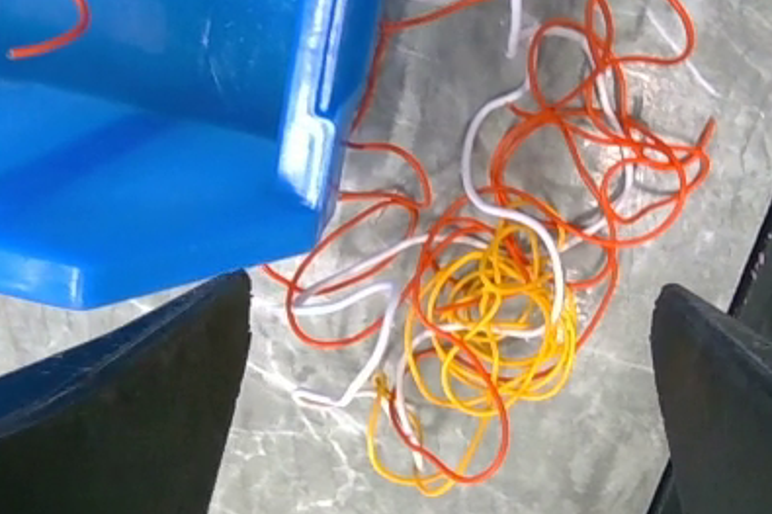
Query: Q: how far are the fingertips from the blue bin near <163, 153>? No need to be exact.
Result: My estimate: 0.12 m.
